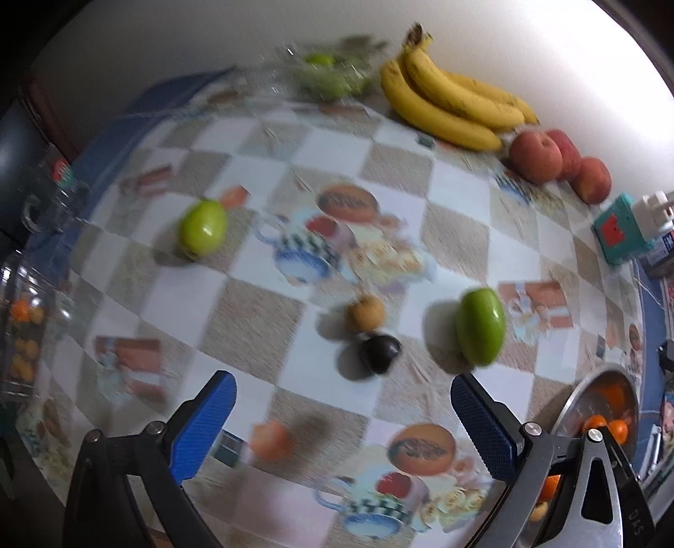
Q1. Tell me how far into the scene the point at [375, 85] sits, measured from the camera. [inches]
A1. 11.2 in

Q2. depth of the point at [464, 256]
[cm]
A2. 20.1 cm

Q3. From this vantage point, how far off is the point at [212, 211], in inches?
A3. 6.7 in

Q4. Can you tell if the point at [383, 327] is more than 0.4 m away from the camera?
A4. No

